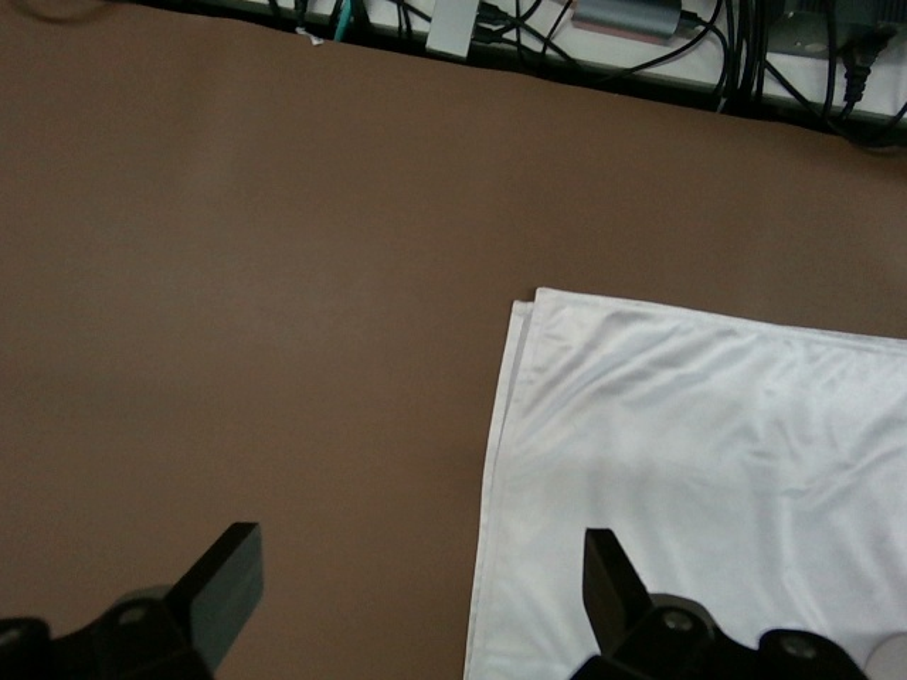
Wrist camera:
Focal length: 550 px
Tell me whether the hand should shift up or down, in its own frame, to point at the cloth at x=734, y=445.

down

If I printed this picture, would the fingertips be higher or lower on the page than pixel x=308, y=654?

higher

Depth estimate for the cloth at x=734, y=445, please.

507 millimeters

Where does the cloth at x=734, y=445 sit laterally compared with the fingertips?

right: 267 millimeters

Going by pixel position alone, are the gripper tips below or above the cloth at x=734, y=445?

below

